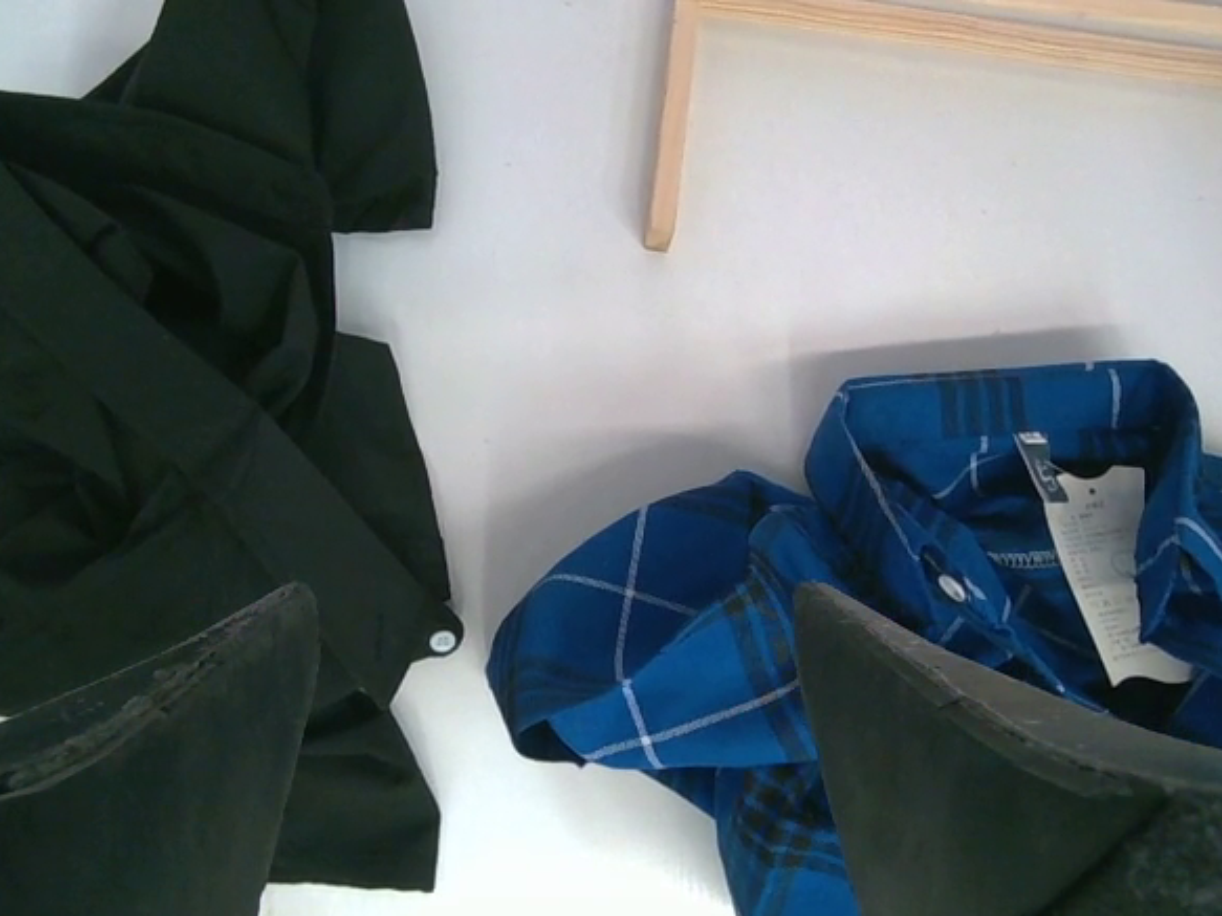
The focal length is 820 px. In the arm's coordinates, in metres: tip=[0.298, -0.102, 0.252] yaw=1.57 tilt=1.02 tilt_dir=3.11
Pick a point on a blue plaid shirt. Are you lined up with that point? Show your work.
Blue plaid shirt: at (646, 659)
Spot straight below the gripper: (539, 616)
Gap right in the image ≈ 0.038 m
Gap up in the image ≈ -0.016 m
Image right, in the arm's axes = (cos(yaw), sin(yaw)) = (cos(1.57), sin(1.57)) = (0.001, 1.000)
Image up, in the arm's axes = (-sin(yaw), cos(yaw)) = (-1.000, 0.001)
Move = gap right × image right + gap up × image up = 0.038 × (0.001, 1.000) + (-0.016) × (-1.000, 0.001) = (0.016, 0.038) m
Target = tip + move = (0.298, -0.102) + (0.016, 0.038) = (0.314, -0.064) m
Distance to move = √(0.016² + 0.038²) = 0.041 m
Lined up (within 0.02 m)? 0.041 ≥ 0.02, so no
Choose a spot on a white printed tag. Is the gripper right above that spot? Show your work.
White printed tag: at (1093, 529)
Spot straight below the gripper: (539, 616)
Gap right in the image ≈ 0.251 m
Gap up in the image ≈ 0.036 m
Image right, in the arm's axes = (cos(yaw), sin(yaw)) = (cos(1.57), sin(1.57)) = (0.001, 1.000)
Image up, in the arm's axes = (-sin(yaw), cos(yaw)) = (-1.000, 0.001)
Move = gap right × image right + gap up × image up = 0.251 × (0.001, 1.000) + 0.036 × (-1.000, 0.001) = (-0.036, 0.251) m
Target = tip + move = (0.298, -0.102) + (-0.036, 0.251) = (0.262, 0.149) m
Distance to move = √((-0.036)² + 0.251²) = 0.254 m
Lined up (within 0.02 m)? 0.254 ≥ 0.02, so no
